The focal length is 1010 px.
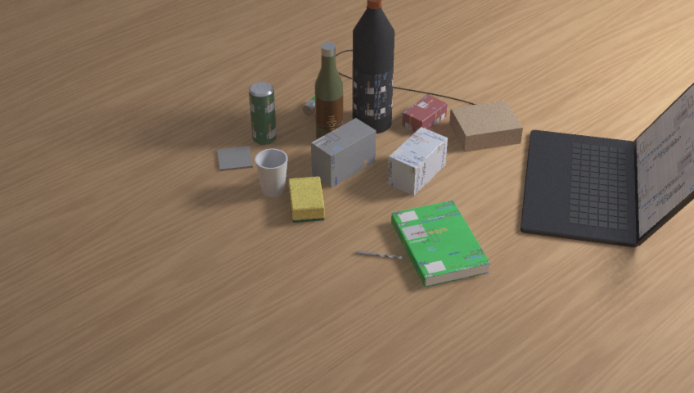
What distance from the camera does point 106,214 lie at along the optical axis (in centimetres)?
202.2

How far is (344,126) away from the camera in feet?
6.902

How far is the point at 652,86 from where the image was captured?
2366mm

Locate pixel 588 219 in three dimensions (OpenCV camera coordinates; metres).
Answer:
(0.476, 0.046, 1.990)

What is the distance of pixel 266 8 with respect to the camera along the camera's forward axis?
8.666ft

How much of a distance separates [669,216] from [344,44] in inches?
37.93

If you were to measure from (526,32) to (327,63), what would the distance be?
27.42 inches

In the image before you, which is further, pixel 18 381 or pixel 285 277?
pixel 285 277

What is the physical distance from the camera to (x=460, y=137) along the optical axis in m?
2.187

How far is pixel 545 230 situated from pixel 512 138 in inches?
11.40

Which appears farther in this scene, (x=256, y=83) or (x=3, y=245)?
(x=256, y=83)

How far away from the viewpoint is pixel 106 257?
1927mm

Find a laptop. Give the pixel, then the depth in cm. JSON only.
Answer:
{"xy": [610, 180], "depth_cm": 208.1}

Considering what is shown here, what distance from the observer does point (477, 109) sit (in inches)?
87.39

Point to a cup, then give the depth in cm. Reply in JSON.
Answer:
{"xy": [272, 171], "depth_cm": 200.6}

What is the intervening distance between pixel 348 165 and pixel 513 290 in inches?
17.57

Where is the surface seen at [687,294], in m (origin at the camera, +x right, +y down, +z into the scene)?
(0.623, 0.179, 1.851)

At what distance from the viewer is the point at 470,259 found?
1887mm

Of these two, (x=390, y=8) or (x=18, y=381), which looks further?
(x=390, y=8)
